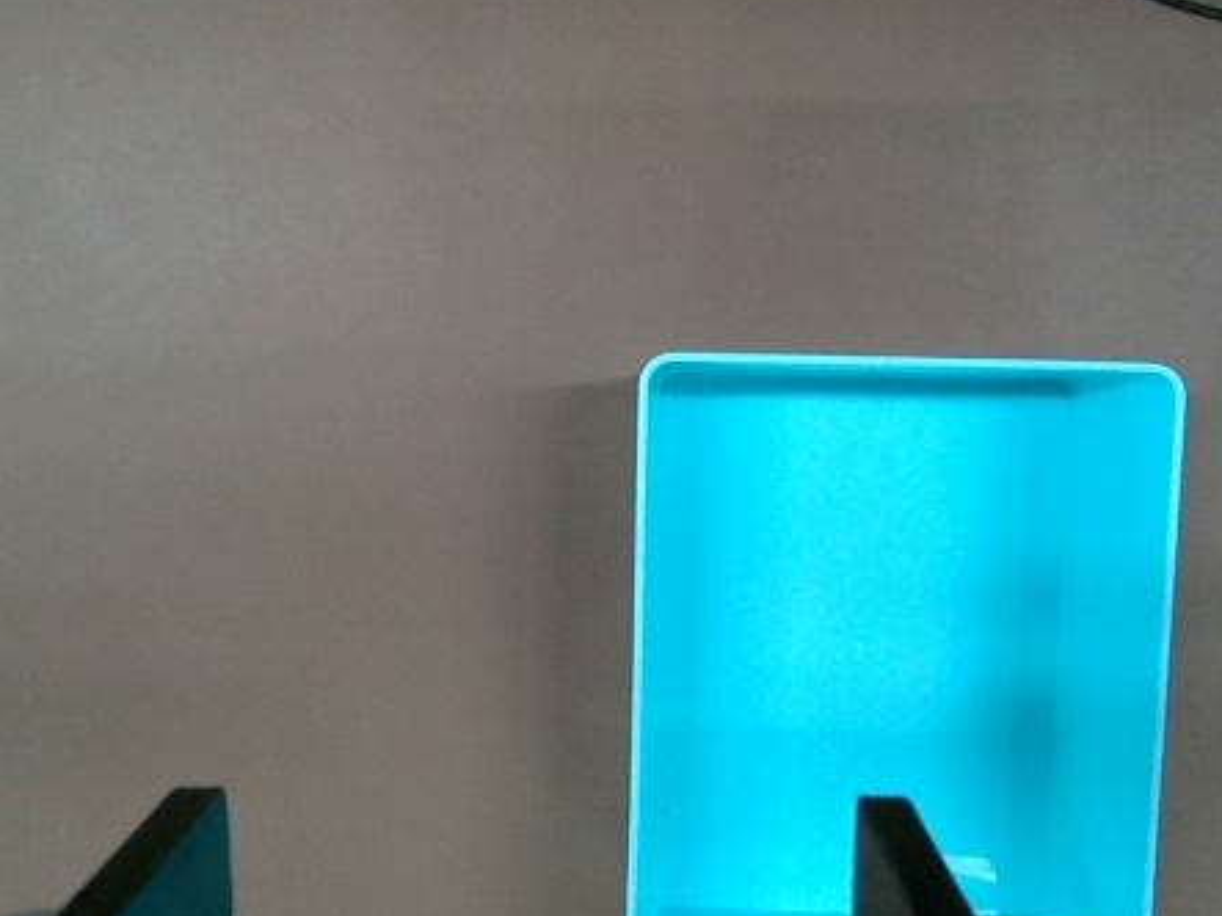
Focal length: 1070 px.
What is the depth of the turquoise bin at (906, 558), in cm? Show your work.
Physical size: about 26.4 cm
Edges: (635, 694), (1162, 707)
Apparent size = sqrt((1162 - 635)^2 + (707 - 694)^2) = 527 px
Depth = focal length * physical size / apparent size = 1070 * 26.4 / 527 = 53.6 cm
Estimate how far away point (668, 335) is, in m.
0.573
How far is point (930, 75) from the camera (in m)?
0.562
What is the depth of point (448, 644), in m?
0.587
